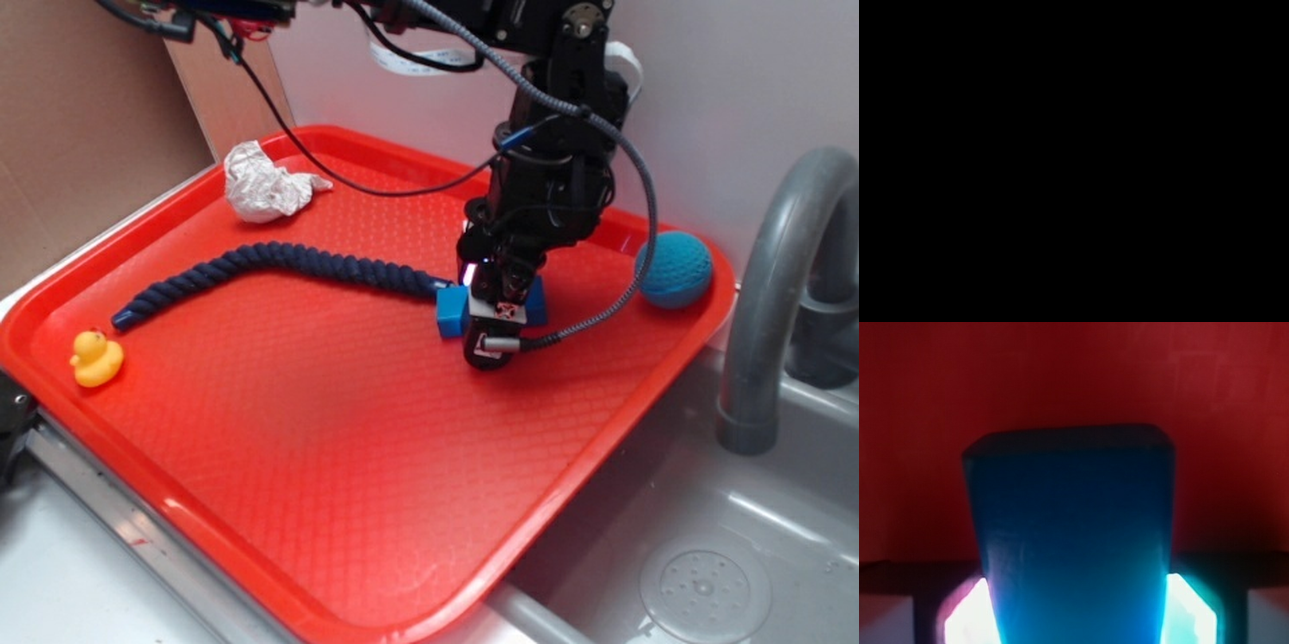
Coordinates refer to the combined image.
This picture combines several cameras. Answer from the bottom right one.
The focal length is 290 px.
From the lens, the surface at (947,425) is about 2.7 inches away.
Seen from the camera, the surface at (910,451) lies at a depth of 2.7 inches.
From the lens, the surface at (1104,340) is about 2.4 inches away.
